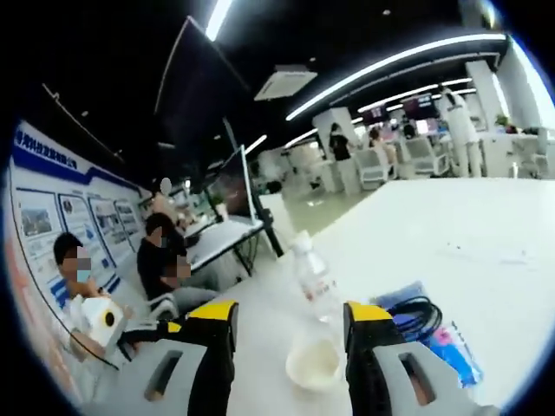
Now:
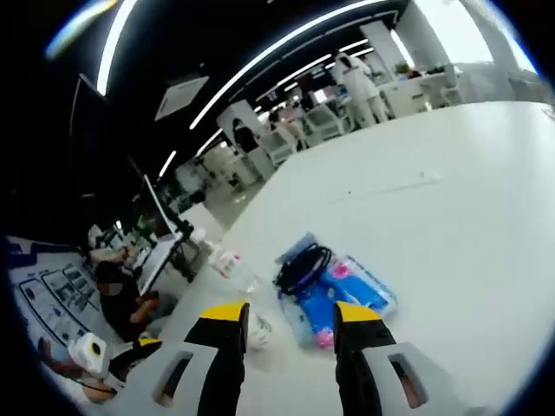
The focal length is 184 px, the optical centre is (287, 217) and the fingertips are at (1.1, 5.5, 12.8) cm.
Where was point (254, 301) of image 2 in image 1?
[327, 335]
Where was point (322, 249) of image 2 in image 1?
[432, 307]
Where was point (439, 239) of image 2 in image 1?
out of view
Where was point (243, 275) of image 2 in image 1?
[329, 303]
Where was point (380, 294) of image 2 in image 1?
[472, 371]
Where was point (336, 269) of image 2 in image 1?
[439, 333]
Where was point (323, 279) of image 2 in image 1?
[428, 341]
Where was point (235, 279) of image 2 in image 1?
[319, 304]
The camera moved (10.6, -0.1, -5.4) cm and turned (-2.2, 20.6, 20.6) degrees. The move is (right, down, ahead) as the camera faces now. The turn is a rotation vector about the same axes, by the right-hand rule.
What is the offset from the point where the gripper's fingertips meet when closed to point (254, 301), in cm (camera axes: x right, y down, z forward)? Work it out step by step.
Match in image 1: (327, 335)
Lens distortion: too large to triangulate
Depth ≈ 35.3 cm
Right of the camera ≈ -6.9 cm
Down from the camera ≈ 17.7 cm
From the fingertips = (right, down, depth) - fingertips = (-6.9, 17.7, 35.3) - (1.1, 5.5, 12.8) = (-8.0, 12.2, 22.5) cm
Between the fingers? no
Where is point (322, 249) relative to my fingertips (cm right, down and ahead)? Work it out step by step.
Match in image 1: (432, 307)
Lens distortion: too large to triangulate
Depth ≈ 29.9 cm
Right of the camera ≈ 5.9 cm
Down from the camera ≈ 5.5 cm
From the fingertips = (right, down, depth) - fingertips = (5.9, 5.5, 29.9) - (1.1, 5.5, 12.8) = (4.8, 0.0, 17.1) cm
Between the fingers? no
